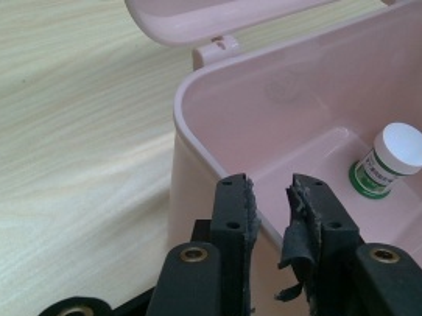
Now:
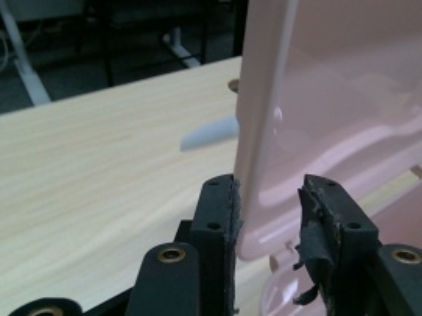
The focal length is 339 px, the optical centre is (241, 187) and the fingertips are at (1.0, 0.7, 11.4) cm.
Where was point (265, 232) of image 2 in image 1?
[180, 20]
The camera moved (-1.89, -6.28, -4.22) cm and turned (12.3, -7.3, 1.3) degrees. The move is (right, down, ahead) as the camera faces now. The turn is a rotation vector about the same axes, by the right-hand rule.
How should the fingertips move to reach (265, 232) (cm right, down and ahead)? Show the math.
In image 1: (180, 20)
Lens distortion: small
With the camera's turn undone = (180, 20) rotated by (-12.3, 7.3, -1.3) degrees = (224, 105)
Parallax in y = 105 - 232 = -127 px
Pixels from centre = 105 - 187 = -82 px
Depth = (focal length · move down - pixels from centre · move ahead) / parallax = (339 · (-6.28) - (-82) · (-4.22)) / (-127) = (-2128.92 - 346.04) / (-127) = -2474.96 / (-127) = 19.5 cm
Right of the camera = (x - centre x) · depth / focal length = (265 - 241) · 19.5 / 339 = 1.4 cm
Down from the camera = (y - centre y) · depth / focal length = (232 - 187) · 19.5 / 339 = 2.6 cm
From the fingertips = (right, down, depth) - fingertips = (1.4, 2.6, 19.5) - (1.0, 0.7, 11.4) = (0.4, 1.9, 8.1) cm
Is that point where the fingertips would close? no
